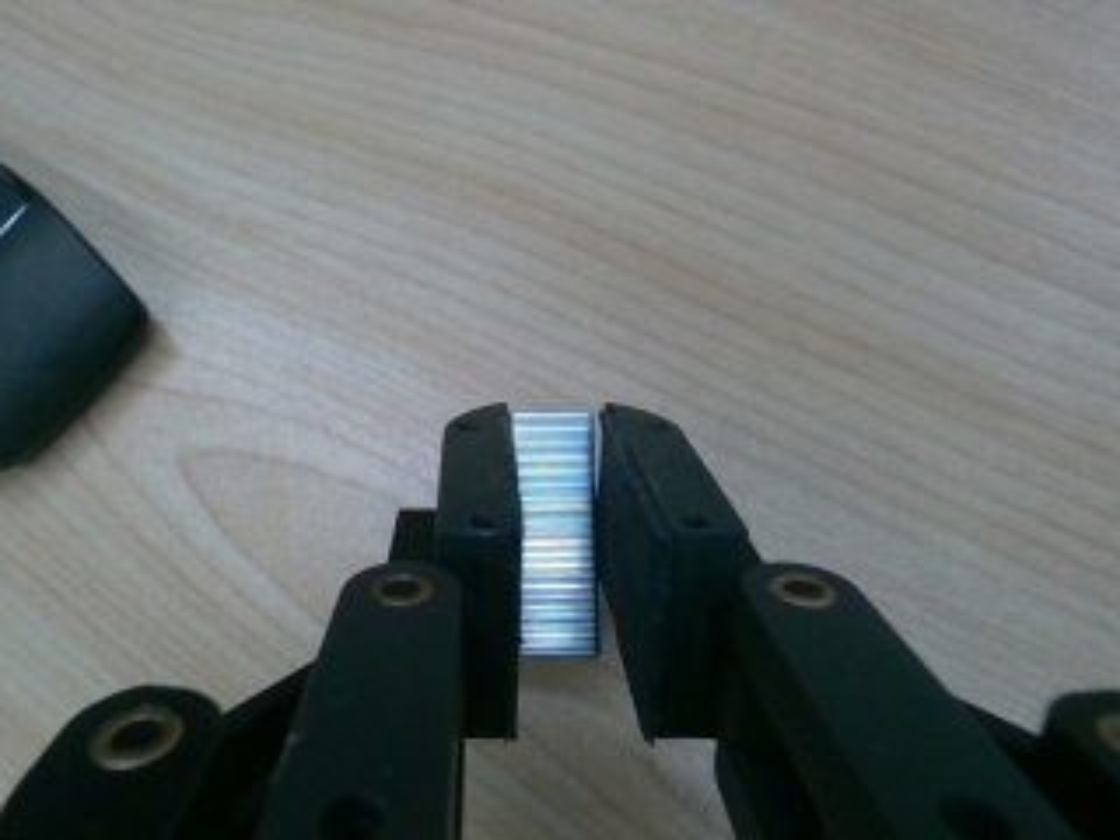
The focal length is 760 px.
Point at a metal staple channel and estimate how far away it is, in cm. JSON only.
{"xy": [554, 435], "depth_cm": 10.8}
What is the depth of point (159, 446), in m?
0.14
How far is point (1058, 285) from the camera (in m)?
0.14
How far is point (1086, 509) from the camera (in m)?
0.12
